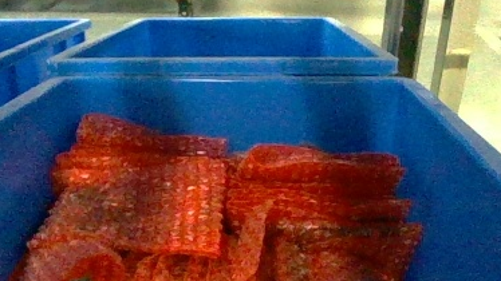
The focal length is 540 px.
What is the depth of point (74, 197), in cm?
42.7
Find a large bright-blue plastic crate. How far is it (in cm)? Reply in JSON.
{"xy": [241, 44], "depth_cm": 95.5}
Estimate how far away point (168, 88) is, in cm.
51.2
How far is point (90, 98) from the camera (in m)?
0.513
